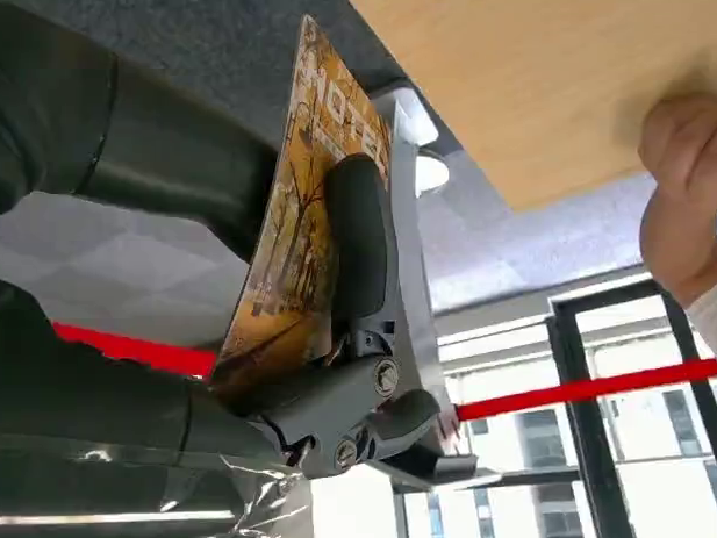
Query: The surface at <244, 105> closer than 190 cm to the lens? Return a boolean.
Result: true
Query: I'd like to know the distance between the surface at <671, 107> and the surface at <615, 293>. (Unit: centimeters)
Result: Best guess: 304.4 cm.
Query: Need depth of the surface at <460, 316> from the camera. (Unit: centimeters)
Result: Roughly 338.6 cm from the viewpoint.
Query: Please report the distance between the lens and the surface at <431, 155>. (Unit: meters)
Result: 1.663 m, roughly.
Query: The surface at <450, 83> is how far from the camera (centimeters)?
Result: Somewhere near 36.1 cm.
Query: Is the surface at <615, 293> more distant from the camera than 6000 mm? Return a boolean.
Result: false
